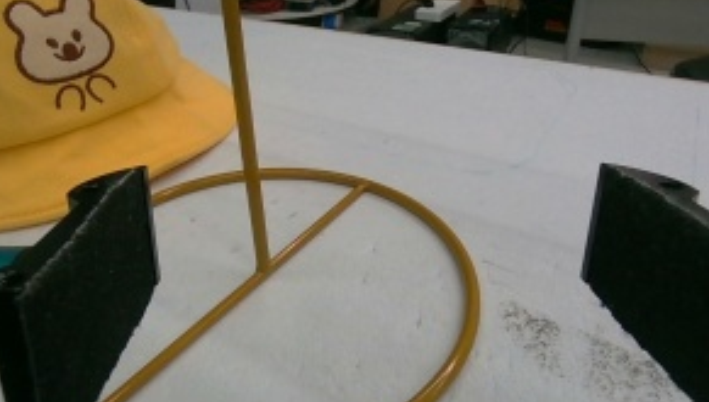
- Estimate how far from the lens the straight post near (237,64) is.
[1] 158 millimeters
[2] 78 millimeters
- [1]
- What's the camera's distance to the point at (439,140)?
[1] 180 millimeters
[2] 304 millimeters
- [2]
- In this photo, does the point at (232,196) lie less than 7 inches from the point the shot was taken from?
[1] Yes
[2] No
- [2]
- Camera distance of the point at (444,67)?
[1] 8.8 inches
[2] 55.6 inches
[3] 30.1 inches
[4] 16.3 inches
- [4]
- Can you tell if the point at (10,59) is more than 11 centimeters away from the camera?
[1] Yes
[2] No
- [1]
